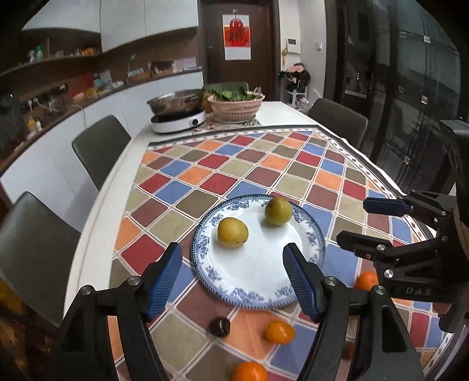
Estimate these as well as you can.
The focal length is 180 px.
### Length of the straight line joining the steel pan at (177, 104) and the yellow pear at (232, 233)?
580 mm

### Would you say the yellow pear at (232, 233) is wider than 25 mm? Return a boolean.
True

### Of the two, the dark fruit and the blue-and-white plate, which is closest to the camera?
The dark fruit

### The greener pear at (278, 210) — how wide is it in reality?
48 mm

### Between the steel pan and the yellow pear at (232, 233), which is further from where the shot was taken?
The steel pan

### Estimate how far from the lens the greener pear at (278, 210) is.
289 mm

